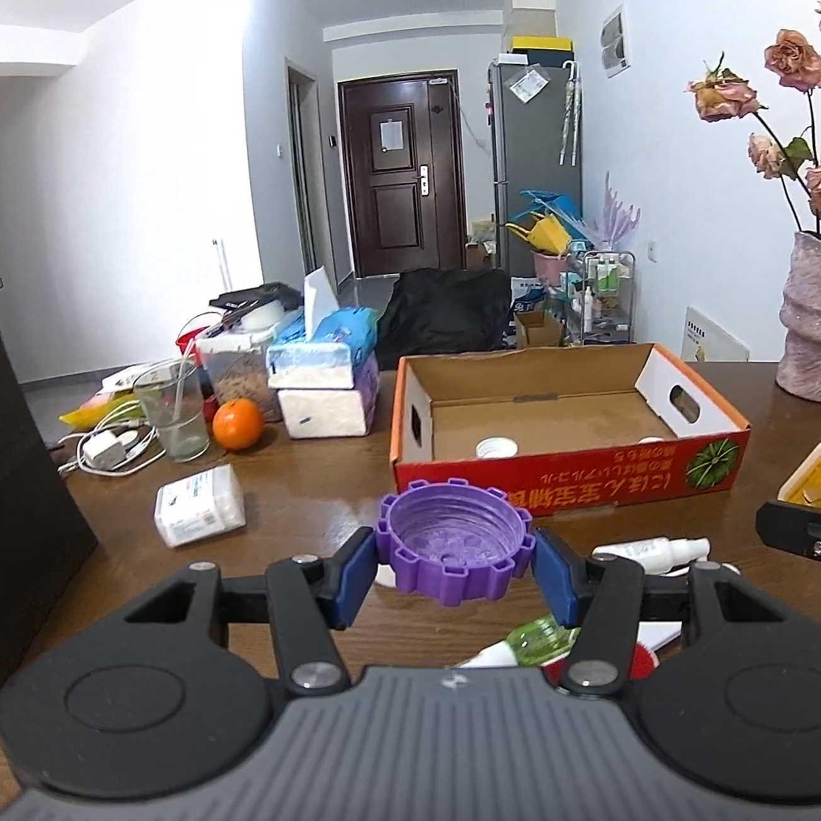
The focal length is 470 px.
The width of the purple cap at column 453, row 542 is 1.9 in.
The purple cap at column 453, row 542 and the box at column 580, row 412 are 17.2 in apart.
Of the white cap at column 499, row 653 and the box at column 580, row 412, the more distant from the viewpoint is the box.
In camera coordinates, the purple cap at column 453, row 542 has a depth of 6.1 in.
